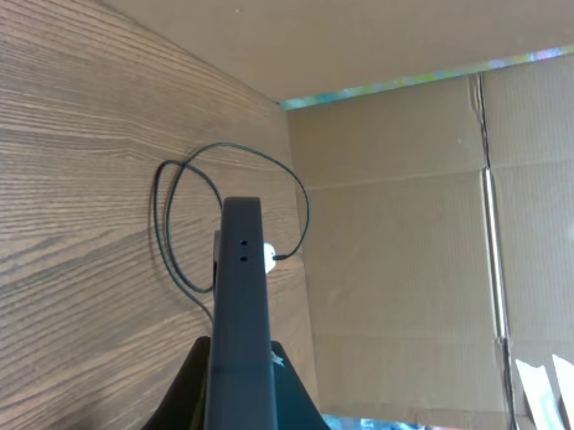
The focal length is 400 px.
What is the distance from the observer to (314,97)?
3.179ft

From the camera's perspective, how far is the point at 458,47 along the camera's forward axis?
0.760 metres

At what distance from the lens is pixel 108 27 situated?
438 mm

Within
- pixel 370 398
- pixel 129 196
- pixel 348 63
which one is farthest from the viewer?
pixel 370 398

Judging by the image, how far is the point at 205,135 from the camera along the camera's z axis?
2.071 ft

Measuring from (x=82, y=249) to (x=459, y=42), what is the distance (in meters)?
0.698

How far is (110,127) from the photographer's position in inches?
16.83

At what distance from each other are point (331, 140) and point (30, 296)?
820mm

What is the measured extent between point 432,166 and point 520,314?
1.205 ft

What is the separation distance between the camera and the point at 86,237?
37.9cm

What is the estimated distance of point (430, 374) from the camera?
981mm

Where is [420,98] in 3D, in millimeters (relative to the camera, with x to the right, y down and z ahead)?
(303, -267, 954)

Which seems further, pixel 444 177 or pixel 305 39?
pixel 444 177

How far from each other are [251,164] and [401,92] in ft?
1.380

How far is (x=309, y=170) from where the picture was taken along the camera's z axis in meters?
1.046

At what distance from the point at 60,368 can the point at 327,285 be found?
77.5cm

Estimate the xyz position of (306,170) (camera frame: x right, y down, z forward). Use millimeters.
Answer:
(48, -115, 1048)

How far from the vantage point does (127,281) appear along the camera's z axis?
428 millimetres

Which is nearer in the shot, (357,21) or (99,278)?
(99,278)

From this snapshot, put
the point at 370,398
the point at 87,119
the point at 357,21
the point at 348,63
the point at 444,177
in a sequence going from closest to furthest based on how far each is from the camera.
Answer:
the point at 87,119
the point at 357,21
the point at 348,63
the point at 444,177
the point at 370,398

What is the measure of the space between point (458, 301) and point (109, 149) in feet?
2.715

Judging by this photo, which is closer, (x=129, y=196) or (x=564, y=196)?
(x=129, y=196)

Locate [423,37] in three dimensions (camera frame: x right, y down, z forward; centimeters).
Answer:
(22.2, -29.2, 68.5)
